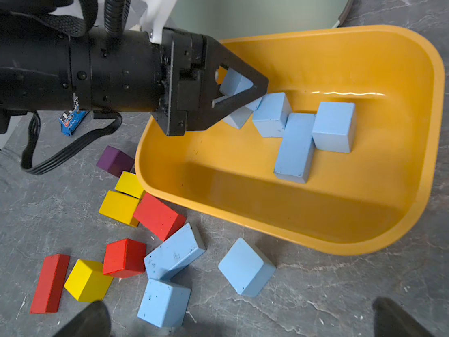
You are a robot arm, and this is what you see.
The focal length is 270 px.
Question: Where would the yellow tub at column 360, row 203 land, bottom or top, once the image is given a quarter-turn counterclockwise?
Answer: Top

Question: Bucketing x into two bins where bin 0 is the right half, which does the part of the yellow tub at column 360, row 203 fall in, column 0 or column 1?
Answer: Column 0

